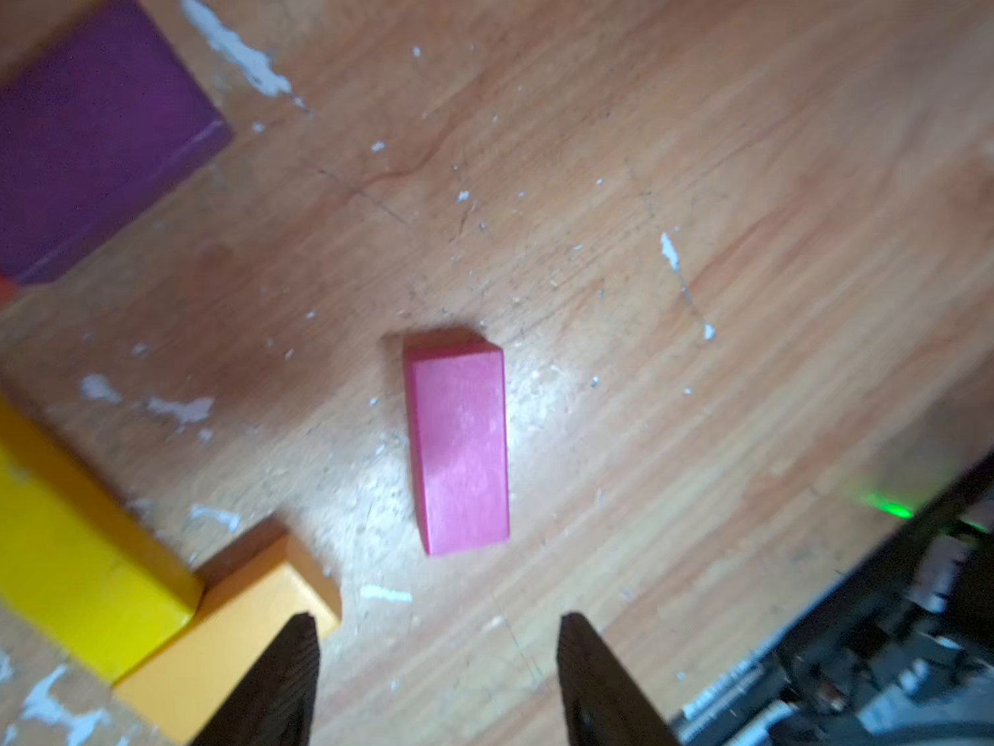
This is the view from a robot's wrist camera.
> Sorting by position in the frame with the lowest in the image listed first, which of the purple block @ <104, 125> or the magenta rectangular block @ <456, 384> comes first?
The magenta rectangular block
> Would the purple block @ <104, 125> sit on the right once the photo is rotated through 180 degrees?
Yes
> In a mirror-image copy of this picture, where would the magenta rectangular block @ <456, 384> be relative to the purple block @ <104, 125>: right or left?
Left
